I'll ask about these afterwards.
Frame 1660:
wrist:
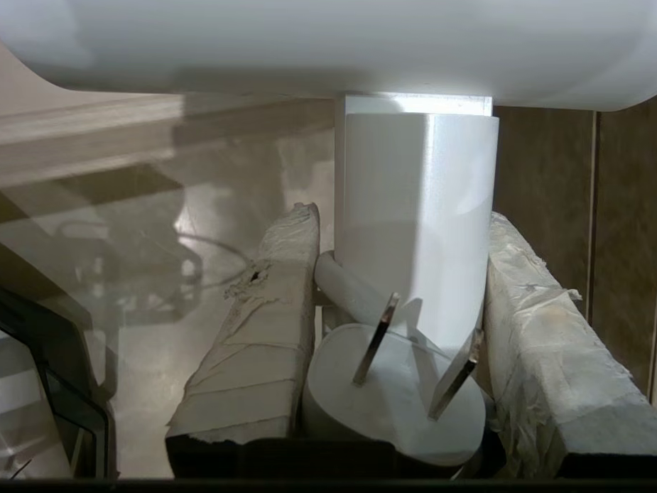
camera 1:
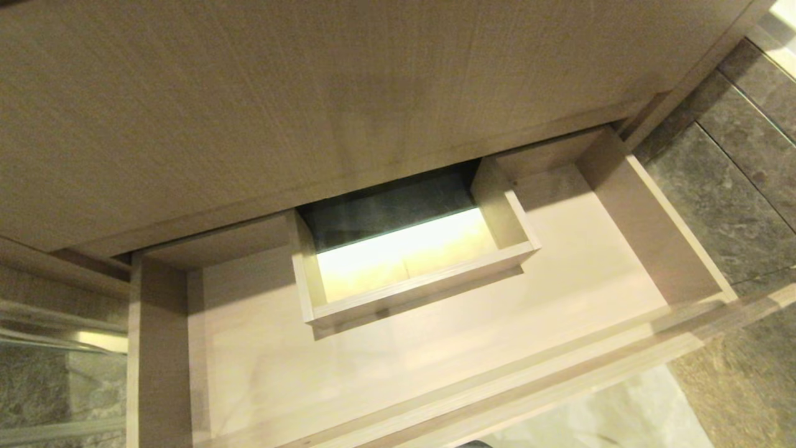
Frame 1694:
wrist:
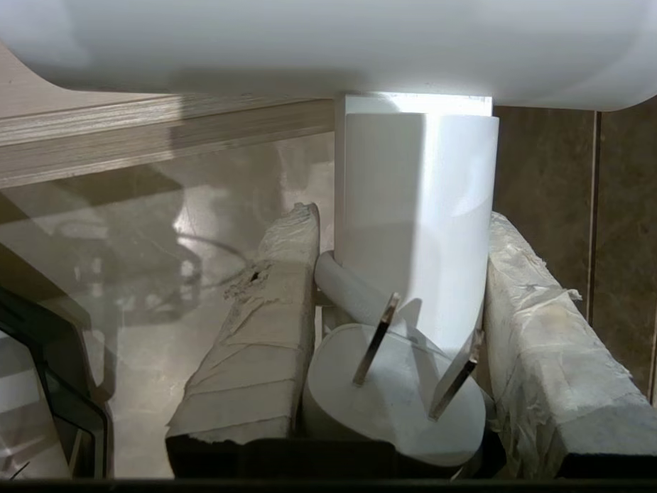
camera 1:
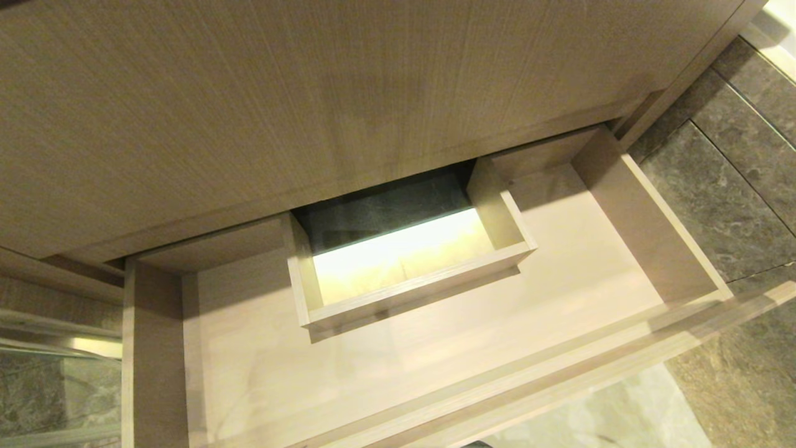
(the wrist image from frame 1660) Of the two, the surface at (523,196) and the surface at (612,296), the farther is the surface at (523,196).
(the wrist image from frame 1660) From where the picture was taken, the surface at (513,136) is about 48.2 centimetres away.
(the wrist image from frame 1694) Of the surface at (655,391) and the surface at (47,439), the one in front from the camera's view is the surface at (655,391).
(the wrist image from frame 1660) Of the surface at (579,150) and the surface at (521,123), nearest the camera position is the surface at (579,150).
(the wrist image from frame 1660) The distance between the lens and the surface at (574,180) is 40.6 centimetres.
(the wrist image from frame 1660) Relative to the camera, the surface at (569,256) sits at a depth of 41.8 centimetres.
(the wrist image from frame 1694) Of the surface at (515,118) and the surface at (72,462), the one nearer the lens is the surface at (515,118).
